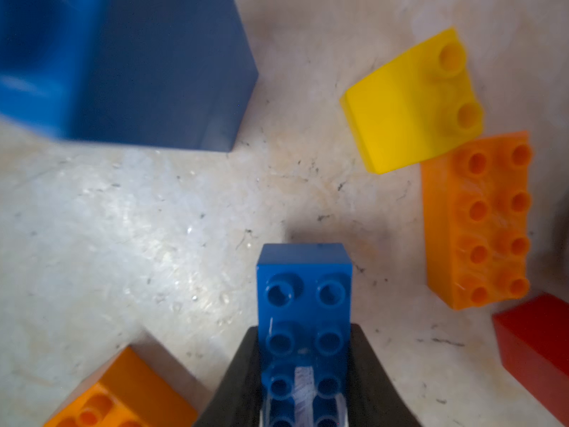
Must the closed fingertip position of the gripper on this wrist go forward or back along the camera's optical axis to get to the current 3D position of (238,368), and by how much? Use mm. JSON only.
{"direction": "back", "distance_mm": 22}

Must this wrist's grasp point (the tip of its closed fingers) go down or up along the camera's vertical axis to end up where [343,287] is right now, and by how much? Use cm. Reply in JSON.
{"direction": "up", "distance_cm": 2.5}

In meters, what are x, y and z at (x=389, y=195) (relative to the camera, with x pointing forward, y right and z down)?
(0.110, 0.050, -0.008)

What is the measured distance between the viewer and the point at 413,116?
0.252 ft

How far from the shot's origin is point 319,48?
0.10 metres

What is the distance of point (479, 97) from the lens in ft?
0.33

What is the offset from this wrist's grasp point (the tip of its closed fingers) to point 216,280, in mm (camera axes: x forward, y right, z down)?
(22, -39, -20)

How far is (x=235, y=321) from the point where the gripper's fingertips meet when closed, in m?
0.04

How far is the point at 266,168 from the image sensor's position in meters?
0.11

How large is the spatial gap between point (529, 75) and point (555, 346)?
0.11 meters

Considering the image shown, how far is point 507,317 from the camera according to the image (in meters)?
0.11

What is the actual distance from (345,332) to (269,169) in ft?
0.22

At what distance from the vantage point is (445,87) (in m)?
0.07

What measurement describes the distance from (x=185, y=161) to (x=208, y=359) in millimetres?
92

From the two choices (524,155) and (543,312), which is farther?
(543,312)

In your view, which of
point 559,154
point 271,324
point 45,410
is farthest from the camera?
point 45,410

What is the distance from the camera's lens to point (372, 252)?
0.12m

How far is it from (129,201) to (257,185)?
0.185ft

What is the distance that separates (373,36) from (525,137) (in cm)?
7.0

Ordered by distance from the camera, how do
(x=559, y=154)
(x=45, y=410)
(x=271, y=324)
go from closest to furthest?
1. (x=271, y=324)
2. (x=559, y=154)
3. (x=45, y=410)

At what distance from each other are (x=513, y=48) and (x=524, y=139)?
0.05 metres

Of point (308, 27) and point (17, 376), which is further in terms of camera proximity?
point (17, 376)

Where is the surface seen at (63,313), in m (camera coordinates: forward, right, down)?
(0.120, -0.103, 0.044)

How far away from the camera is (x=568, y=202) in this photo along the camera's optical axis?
0.11 m

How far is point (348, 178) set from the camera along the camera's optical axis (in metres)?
0.11

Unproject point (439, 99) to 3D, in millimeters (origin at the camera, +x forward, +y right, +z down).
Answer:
(73, 50, -34)

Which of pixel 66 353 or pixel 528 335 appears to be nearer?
pixel 528 335
